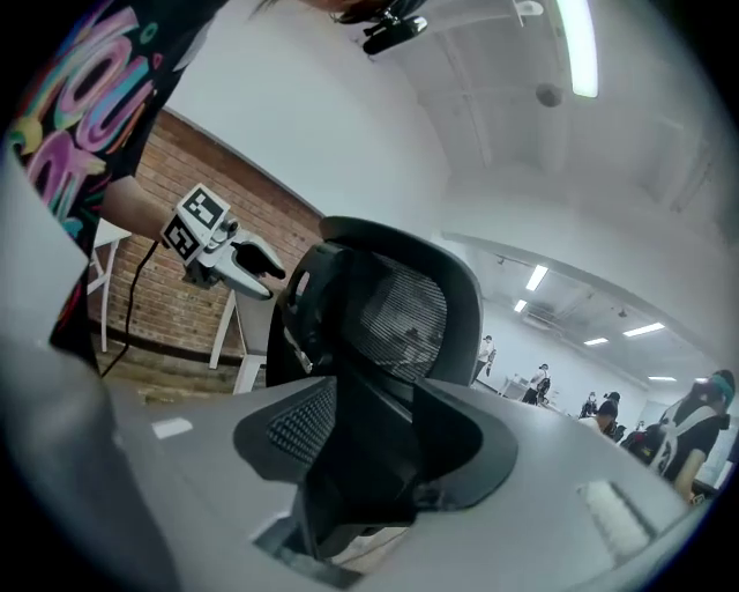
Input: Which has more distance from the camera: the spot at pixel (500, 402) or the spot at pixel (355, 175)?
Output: The spot at pixel (355, 175)
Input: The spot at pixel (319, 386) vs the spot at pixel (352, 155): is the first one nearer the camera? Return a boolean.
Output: True
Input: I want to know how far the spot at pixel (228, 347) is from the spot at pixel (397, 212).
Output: 74.7 inches
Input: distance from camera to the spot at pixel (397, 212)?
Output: 64.0 inches
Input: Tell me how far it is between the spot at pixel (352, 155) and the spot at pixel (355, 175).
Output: 6.0 inches
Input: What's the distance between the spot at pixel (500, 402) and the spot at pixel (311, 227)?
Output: 55.5 inches
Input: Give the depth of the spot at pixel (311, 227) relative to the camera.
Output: 48.8 inches
